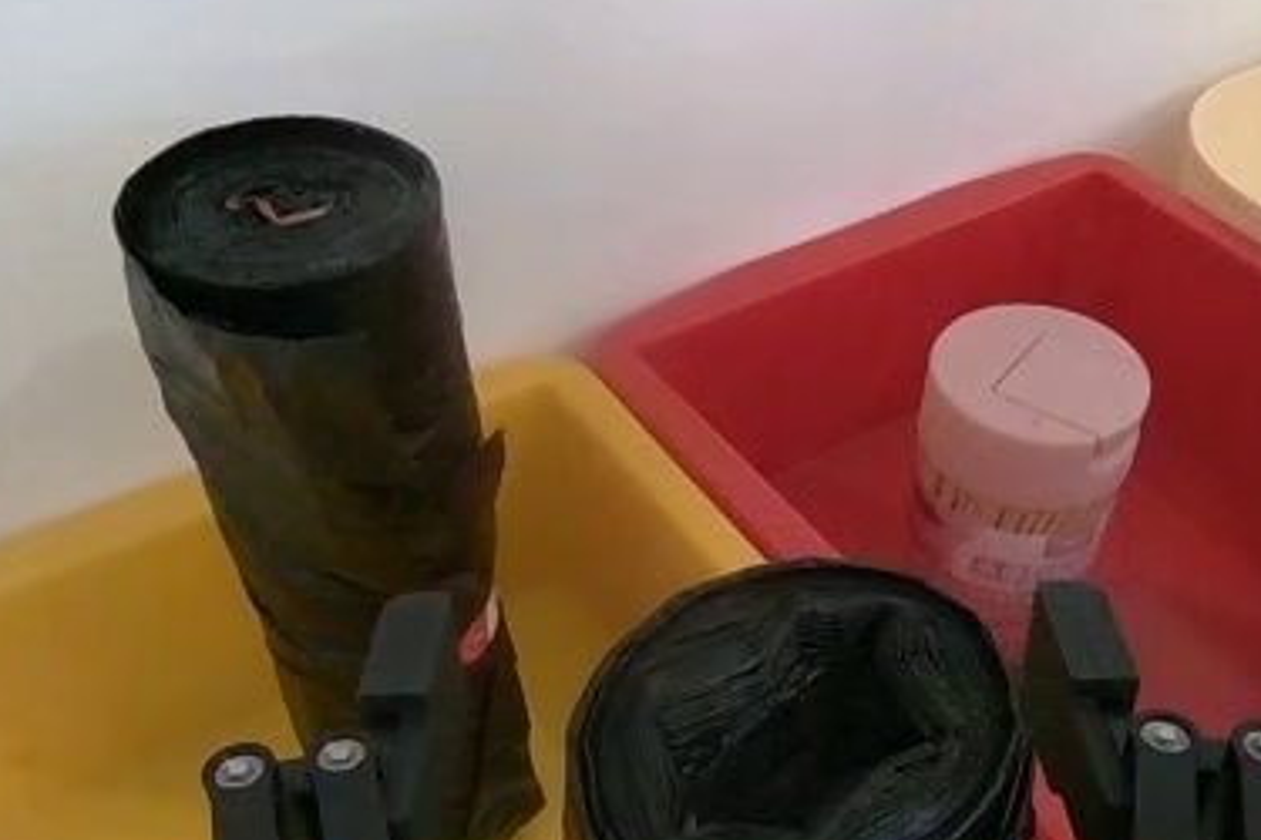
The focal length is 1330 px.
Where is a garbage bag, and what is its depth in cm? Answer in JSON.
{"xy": [795, 754], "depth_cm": 13.2}
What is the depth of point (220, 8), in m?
0.23
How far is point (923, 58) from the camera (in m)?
0.35
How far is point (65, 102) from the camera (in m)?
0.22
